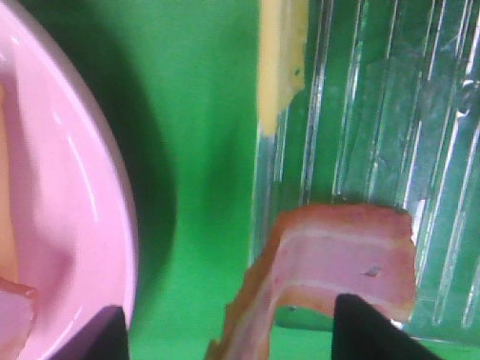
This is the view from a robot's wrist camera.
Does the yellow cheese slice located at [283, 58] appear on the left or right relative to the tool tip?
Right
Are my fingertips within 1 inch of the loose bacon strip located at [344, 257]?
No
